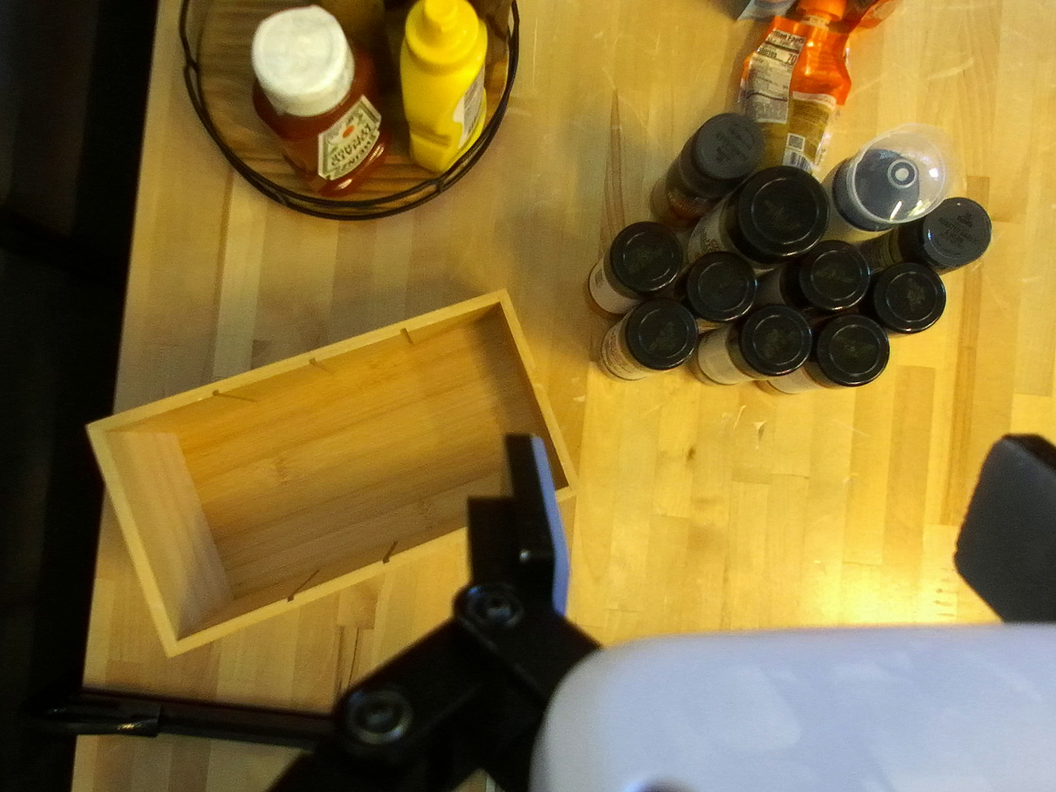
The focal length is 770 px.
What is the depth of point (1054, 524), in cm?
12.7
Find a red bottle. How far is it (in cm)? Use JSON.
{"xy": [361, 94], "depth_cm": 47.3}
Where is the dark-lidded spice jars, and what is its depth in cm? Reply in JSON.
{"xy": [775, 213], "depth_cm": 44.8}
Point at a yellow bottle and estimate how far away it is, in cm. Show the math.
Pixel: (441, 87)
Opposite edges: (401, 86), (482, 86)
Apparent span = 482 − 401 = 81 px
Actual span ≈ 5.0 cm
Distance from the camera = focal length × actual span / apparent span = 770 × 5.0 / 81 = 47.5 cm
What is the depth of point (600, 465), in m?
0.574
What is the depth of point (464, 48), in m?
0.418
